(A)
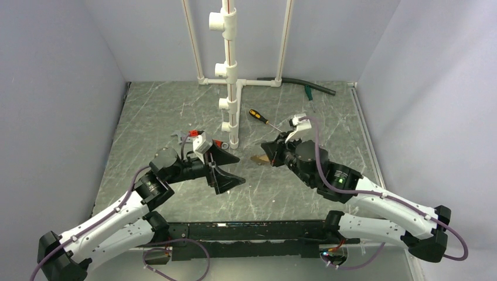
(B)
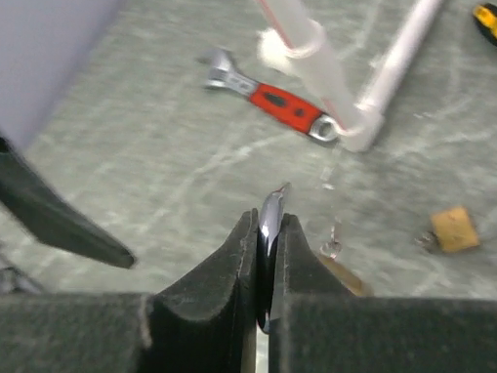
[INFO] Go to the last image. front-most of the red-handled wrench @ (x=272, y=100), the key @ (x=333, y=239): The key.
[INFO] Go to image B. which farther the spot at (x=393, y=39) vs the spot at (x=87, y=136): The spot at (x=87, y=136).
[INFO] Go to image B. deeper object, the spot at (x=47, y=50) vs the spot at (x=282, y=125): The spot at (x=47, y=50).
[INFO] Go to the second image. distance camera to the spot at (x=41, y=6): 687 millimetres.
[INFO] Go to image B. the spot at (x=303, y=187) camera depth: 466 millimetres.
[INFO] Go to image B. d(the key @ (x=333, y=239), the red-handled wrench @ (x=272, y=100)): 189 millimetres.
